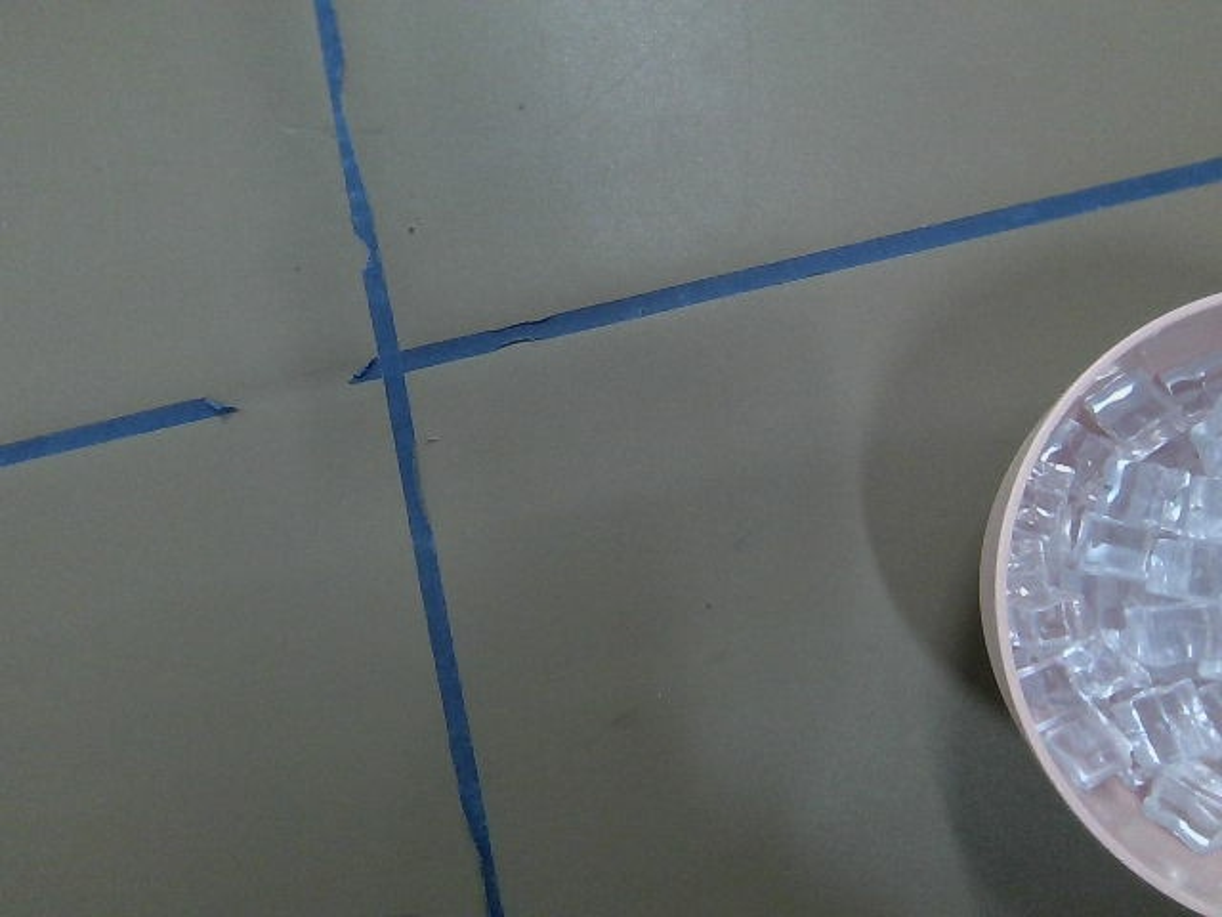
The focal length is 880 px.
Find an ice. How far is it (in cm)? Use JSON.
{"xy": [1127, 405], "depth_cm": 32.1}
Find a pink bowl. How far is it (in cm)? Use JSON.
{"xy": [1186, 333], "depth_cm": 29.3}
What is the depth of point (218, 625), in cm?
38.9
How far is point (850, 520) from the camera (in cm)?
37.2
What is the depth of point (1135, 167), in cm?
37.5
